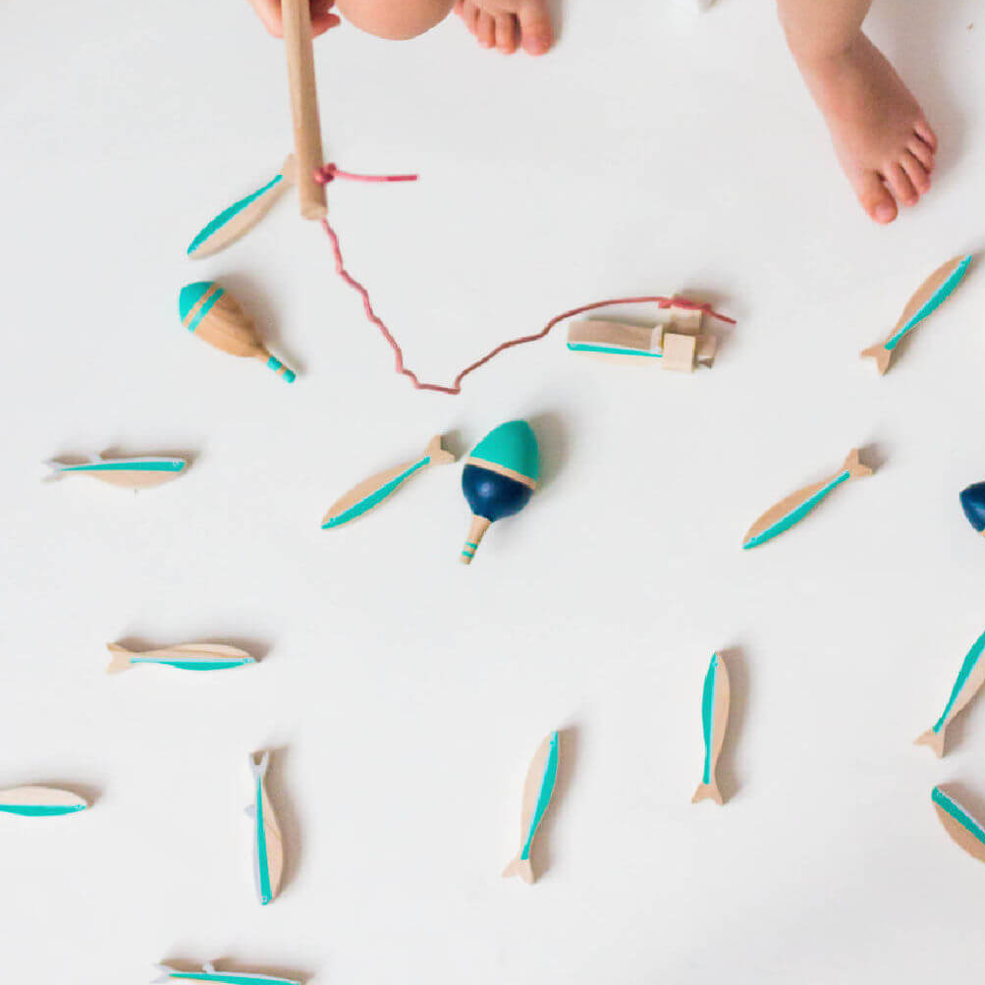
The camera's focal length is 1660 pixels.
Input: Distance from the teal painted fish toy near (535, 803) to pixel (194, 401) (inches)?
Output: It's about 14.2 in.
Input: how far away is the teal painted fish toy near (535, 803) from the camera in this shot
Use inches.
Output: About 42.9 in from the camera.
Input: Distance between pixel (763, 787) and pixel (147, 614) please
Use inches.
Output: It's about 17.0 in.
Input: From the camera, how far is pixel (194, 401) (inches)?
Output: Looks like 45.3 in.
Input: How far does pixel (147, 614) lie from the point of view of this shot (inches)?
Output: Its depth is about 44.7 in.
